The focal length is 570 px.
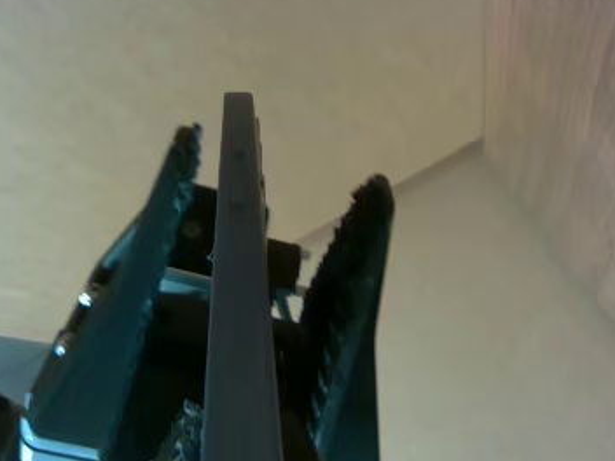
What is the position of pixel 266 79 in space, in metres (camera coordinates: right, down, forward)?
(-0.043, -0.153, 0.572)

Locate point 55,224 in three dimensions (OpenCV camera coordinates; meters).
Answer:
(-0.282, -0.007, 0.609)

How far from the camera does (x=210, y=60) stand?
1.693 ft

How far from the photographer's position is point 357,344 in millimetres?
137

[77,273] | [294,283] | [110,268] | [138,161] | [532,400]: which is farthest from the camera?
[532,400]

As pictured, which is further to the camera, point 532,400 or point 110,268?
point 532,400

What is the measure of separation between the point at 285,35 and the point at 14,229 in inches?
13.72

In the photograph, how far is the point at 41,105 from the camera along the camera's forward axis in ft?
1.526

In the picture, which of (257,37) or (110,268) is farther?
(257,37)

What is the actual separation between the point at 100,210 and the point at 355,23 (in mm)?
341

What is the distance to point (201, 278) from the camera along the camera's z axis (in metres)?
0.219

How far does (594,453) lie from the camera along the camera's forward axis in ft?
2.633

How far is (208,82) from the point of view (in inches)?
21.21

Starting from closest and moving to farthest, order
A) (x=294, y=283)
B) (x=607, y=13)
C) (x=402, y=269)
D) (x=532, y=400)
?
(x=294, y=283)
(x=607, y=13)
(x=532, y=400)
(x=402, y=269)

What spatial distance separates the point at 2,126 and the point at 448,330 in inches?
27.34

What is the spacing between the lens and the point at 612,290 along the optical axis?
77.9 cm

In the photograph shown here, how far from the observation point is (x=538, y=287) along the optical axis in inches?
34.83

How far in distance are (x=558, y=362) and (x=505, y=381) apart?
7.7 cm

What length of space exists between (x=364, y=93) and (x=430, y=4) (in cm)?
12.4

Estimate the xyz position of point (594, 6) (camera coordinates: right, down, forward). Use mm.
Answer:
(215, -169, 445)

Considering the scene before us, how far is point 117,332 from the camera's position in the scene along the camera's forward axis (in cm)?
12.9

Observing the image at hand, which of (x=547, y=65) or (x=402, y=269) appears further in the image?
(x=402, y=269)

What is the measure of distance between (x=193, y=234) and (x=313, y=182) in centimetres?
59.0
